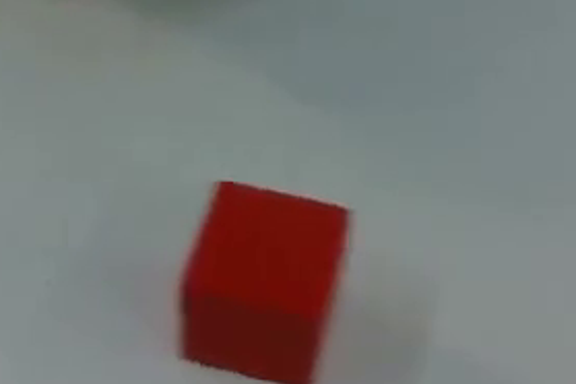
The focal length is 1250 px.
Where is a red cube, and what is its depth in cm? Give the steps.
Position in the image: (269, 250)
Endpoints: (238, 371), (281, 193)
Size in the image = sqrt((281 - 238)^2 + (371 - 193)^2) = 183 px
Real size ≈ 6.6 cm
Depth = focal length * real size / size in the image = 1250 * 6.6 / 183 = 45.1 cm
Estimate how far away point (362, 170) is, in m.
0.513
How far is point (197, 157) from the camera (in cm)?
52.0
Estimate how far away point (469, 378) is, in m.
0.449
